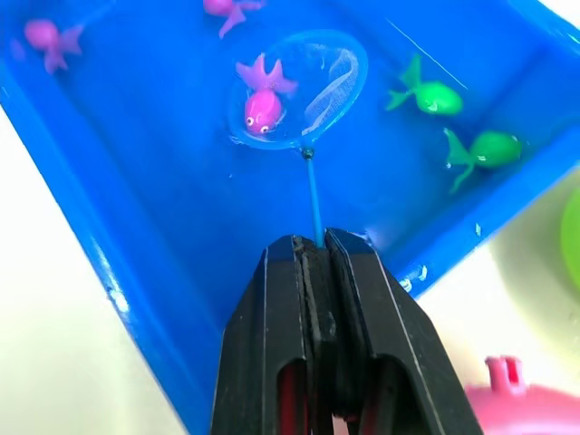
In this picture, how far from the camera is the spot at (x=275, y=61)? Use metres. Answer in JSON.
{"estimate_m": 0.182}
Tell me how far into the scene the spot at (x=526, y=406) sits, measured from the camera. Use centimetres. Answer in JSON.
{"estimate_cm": 10.5}
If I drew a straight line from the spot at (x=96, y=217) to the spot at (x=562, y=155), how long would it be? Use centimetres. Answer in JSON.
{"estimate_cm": 16.5}
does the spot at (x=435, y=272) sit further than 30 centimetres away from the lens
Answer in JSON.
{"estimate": false}
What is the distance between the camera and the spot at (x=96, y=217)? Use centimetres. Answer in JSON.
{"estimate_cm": 12.4}
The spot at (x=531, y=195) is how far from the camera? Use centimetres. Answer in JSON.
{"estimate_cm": 12.0}
